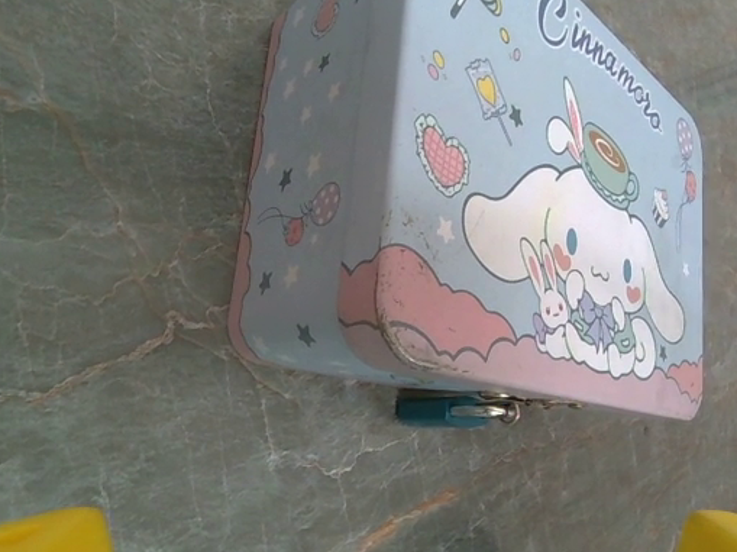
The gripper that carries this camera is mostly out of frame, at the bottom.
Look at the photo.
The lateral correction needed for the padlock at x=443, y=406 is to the right.
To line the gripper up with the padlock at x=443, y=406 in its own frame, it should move 0.018 m right and 0.041 m down.
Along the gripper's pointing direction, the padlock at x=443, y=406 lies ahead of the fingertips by 0.099 m.
